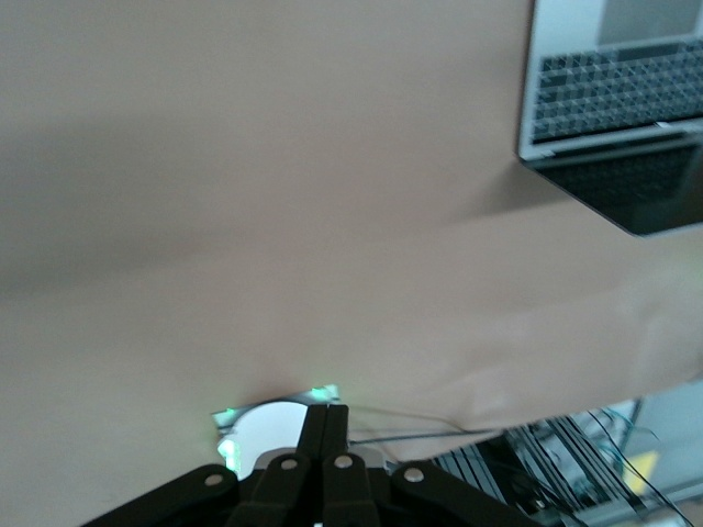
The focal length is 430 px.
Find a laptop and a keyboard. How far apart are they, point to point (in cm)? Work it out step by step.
Laptop: pixel (611, 131), depth ≈ 55.3 cm
Keyboard: pixel (613, 90), depth ≈ 52.5 cm
Difference in the image plane ≈ 4.4 cm
Depth difference = 55.3 − 52.5 = 2.8 cm
Total distance = √(difference in the image plane² + depth difference²) = √(4.4² + 2.8²) = 5.2 cm
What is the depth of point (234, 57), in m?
0.415
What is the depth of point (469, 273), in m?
0.626
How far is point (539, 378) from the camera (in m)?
0.801
